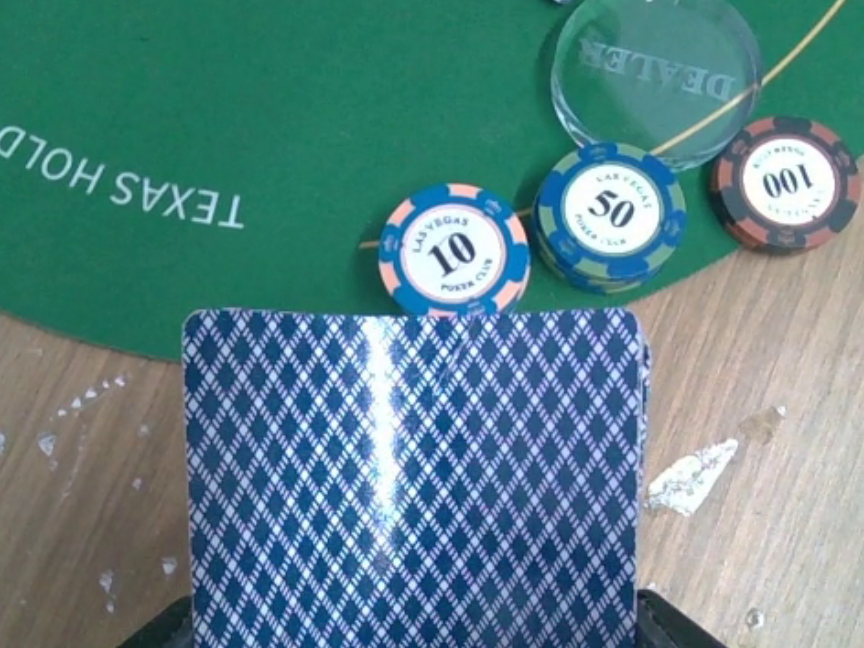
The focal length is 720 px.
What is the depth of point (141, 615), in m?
0.20
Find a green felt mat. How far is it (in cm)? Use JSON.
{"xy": [198, 83], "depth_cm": 22.4}
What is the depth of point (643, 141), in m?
0.21
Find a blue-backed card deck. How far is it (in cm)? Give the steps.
Location: (418, 555)
Endpoints: (191, 560), (636, 560)
Size in pixels = 636 - 191 = 445 px
Physical size: about 5.0 cm
Distance = focal length * physical size / size in pixels = 720 * 5.0 / 445 = 8.1 cm
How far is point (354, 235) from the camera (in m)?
0.21
